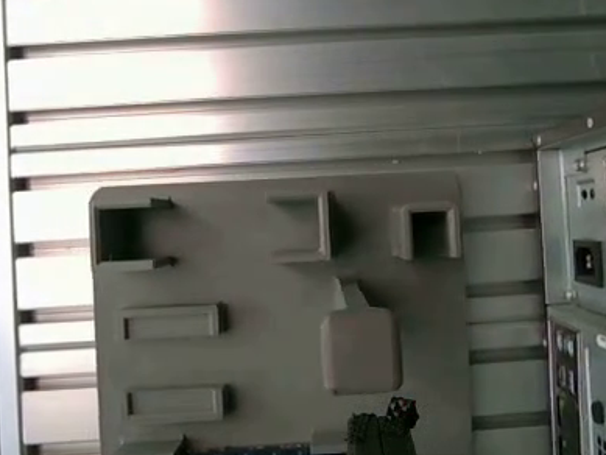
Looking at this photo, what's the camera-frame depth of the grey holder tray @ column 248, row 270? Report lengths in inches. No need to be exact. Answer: about 14 inches
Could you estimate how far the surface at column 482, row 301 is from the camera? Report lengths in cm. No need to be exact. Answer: about 37 centimeters
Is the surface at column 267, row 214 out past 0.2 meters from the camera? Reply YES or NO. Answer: YES
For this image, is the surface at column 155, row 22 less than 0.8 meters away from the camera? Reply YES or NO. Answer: YES
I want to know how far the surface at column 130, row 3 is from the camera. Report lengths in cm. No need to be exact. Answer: about 38 centimeters
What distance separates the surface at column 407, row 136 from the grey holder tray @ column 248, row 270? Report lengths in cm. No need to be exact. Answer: about 12 centimeters
